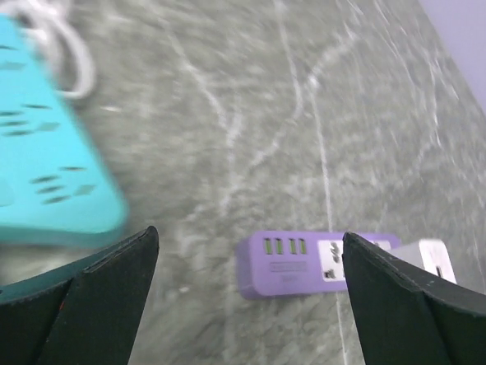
Prompt: How far off is the purple power strip seen at (280, 263) from whoever took this picture?
Response: 24.5 cm

Prompt: If the gripper were to line up with the purple power strip seen at (280, 263), would it shift left or right?
Response: right

Prompt: Which way must you shift to be aligned with the white plug seen at (426, 255): left or right?
Response: right

